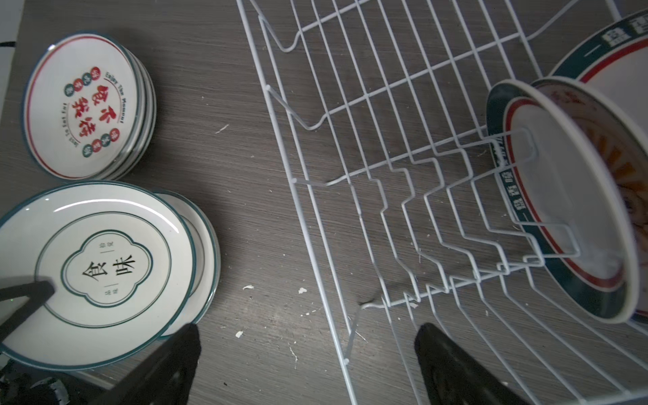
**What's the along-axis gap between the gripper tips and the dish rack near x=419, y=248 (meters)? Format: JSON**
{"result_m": 0.165}

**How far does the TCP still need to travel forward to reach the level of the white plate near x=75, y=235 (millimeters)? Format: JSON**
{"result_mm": 163}

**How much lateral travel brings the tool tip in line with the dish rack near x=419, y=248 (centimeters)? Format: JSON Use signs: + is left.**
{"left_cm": -13.0}

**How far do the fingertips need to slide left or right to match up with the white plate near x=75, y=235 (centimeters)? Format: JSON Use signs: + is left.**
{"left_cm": 28.6}

